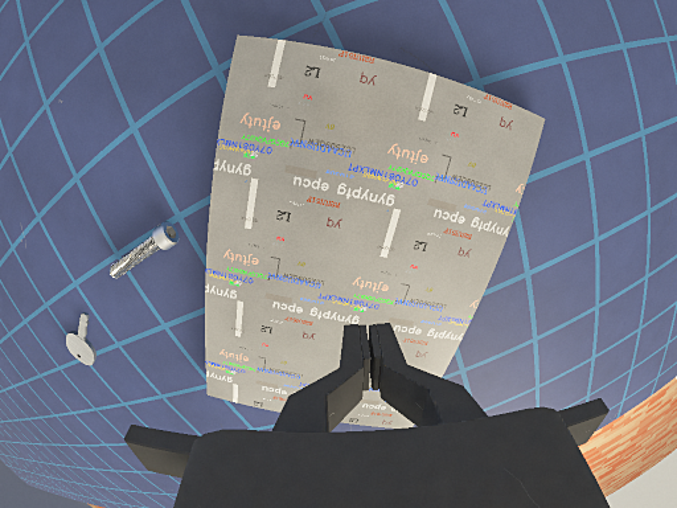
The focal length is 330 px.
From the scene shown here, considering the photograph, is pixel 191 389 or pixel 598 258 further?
pixel 191 389

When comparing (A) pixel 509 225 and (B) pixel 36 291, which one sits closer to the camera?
(A) pixel 509 225

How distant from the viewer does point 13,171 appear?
0.432 ft

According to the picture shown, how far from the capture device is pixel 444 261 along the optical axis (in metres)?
0.14

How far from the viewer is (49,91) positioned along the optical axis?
0.12 metres

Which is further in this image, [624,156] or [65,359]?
[65,359]

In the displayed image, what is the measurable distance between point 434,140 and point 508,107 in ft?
0.12

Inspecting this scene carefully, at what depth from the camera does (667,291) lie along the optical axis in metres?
0.16

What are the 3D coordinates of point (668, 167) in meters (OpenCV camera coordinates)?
(0.204, -0.054, 0.125)

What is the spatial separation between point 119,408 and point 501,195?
12.02 inches

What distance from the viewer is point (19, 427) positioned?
271 mm

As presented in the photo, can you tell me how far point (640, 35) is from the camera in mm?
96

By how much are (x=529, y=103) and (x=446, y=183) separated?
0.06 meters

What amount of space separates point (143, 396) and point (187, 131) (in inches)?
7.56

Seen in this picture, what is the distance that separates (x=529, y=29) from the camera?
0.11m

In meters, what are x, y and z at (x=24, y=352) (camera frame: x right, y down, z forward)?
(-0.291, 0.091, 0.195)

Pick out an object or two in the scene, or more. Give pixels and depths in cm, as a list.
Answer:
- key [81,343]: 17.8 cm
- book [351,216]: 13.3 cm
- bolt [147,249]: 14.2 cm

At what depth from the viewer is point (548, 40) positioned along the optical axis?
0.352 ft
